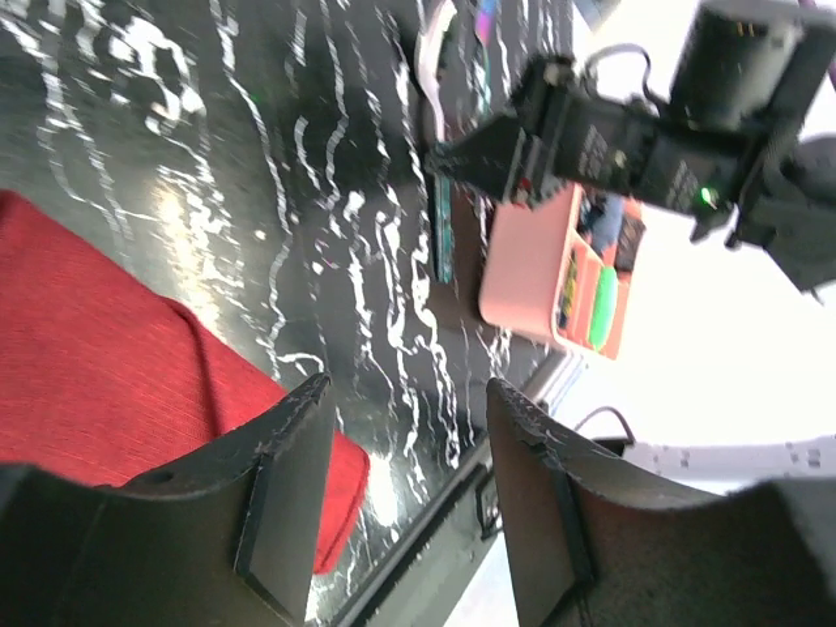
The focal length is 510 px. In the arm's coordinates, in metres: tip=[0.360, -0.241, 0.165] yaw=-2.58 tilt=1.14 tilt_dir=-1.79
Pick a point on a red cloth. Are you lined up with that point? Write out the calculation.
Red cloth: at (118, 384)
Where the gripper would land if it went straight down: (164, 332)
Offset right in the image ≈ -0.019 m
Offset up in the image ≈ -0.020 m
Image right, in the arm's axes = (cos(yaw), sin(yaw)) = (cos(-2.58), sin(-2.58)) = (-0.846, -0.533)
Image up, in the arm's axes = (-sin(yaw), cos(yaw)) = (0.533, -0.846)
Move = offset right · image right + offset up · image up = -0.019 · (-0.846, -0.533) + (-0.020) · (0.533, -0.846) = (0.005, 0.027) m
Target = tip + move = (0.360, -0.241) + (0.005, 0.027) = (0.365, -0.214) m
Length of the move = √(0.005² + 0.027²) = 0.027 m
Lined up (within 0.02 m)? 0.027 ≥ 0.02, so no
